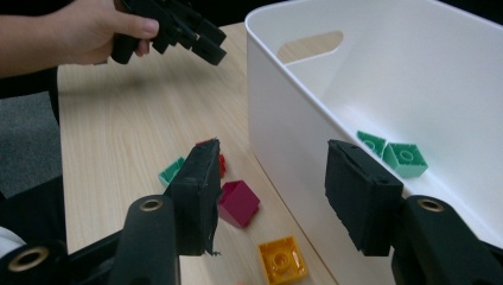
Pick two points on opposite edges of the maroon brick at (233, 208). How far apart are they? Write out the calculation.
True size ≈ 3.8 cm
Opposite edges: (226, 221), (247, 186)
Size in the image = √((247 - 226)² + (221 - 186)²) = 41 px
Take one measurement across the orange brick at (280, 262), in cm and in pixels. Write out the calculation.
True size ≈ 3.2 cm
Opposite edges: (263, 267), (301, 256)
Size in the image = √((301 - 263)² + (267 - 256)²) = 40 px
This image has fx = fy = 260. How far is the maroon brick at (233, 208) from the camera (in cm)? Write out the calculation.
Distance from the camera = focal length · true size / size in the image = 260 · 3.8 / 41 = 24.1 cm
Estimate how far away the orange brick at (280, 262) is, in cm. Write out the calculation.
Distance from the camera = focal length · true size / size in the image = 260 · 3.2 / 40 = 20.8 cm
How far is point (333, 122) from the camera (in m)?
0.126
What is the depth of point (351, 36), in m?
0.278
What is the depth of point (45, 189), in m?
0.343
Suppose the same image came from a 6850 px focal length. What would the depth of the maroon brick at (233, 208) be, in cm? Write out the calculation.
Distance from the camera = focal length · true size / size in the image = 6850 · 3.8 / 41 = 634.9 cm
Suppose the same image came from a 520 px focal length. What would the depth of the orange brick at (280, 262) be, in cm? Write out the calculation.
Distance from the camera = focal length · true size / size in the image = 520 · 3.2 / 40 = 41.6 cm
